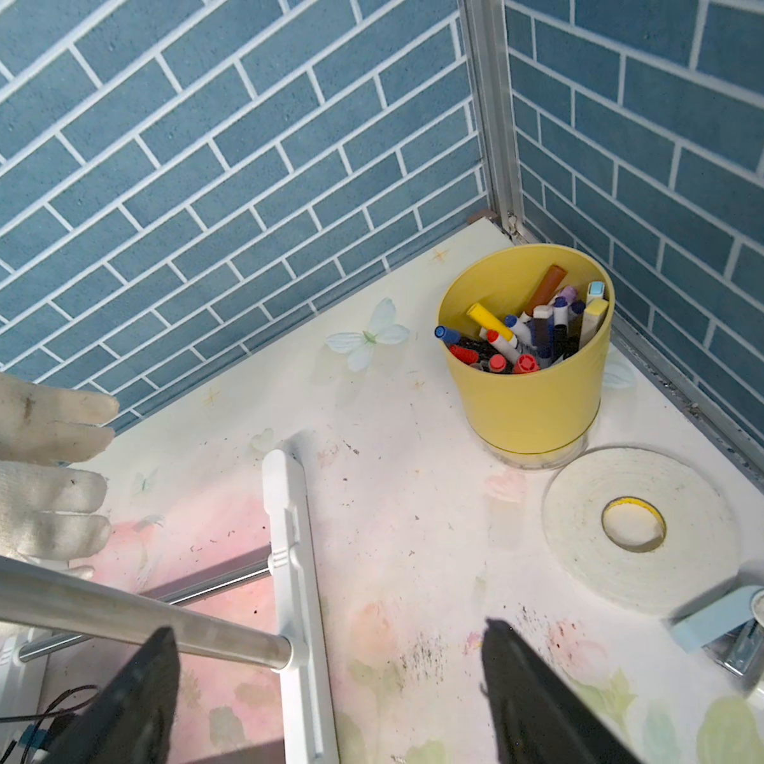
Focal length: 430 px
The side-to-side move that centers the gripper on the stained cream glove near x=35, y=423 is 16.0 centimeters left.
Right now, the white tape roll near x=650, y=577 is 34.0 centimeters from the gripper tips.
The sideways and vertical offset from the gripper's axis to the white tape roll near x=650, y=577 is 24.4 centimeters right and 16.6 centimeters down.
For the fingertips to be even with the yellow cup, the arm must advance 22.0 centimeters.
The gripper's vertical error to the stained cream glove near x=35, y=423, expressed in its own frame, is 3.1 centimeters down.
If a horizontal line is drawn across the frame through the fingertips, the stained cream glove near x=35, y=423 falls above it.
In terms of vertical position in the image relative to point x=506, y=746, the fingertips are further up.
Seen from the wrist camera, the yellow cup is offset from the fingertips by 15.7 centimeters right.
